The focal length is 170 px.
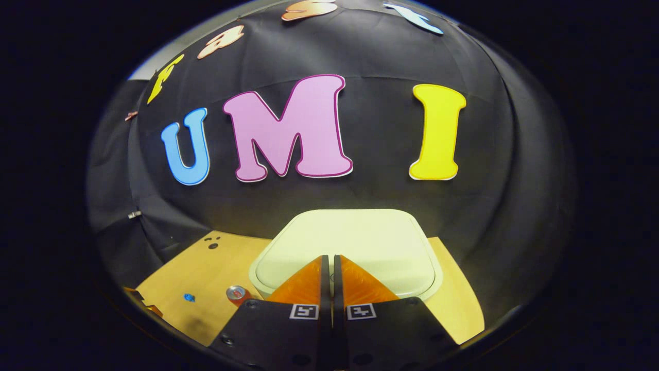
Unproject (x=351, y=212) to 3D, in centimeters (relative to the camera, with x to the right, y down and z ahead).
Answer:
(3.9, 4.3, 29.3)

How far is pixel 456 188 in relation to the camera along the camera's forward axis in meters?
0.401

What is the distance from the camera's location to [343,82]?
314 millimetres

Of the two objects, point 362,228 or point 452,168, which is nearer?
point 362,228

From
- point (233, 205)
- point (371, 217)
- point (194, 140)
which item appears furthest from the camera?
point (233, 205)

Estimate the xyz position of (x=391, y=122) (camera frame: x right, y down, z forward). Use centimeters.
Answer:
(14.9, -18.5, 34.9)

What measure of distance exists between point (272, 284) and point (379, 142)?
38.6 centimetres

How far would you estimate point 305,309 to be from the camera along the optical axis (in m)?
0.063

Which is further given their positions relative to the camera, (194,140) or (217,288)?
(194,140)

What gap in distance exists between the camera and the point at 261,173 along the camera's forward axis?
456 millimetres

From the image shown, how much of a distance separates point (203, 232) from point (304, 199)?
0.753 metres

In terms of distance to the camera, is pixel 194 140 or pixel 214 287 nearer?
pixel 214 287

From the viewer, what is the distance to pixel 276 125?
382 mm

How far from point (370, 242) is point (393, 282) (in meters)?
0.076

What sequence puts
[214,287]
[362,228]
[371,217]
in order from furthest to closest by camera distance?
[214,287]
[371,217]
[362,228]

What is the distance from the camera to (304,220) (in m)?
0.270

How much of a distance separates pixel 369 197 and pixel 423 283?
35.0cm

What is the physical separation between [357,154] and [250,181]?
1.084 feet

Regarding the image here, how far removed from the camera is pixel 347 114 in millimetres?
354

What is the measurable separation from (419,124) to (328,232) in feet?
1.161

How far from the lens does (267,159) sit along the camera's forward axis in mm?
433

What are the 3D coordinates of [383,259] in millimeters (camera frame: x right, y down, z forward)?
(60, 86, 164)

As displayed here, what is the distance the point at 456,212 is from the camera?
442mm
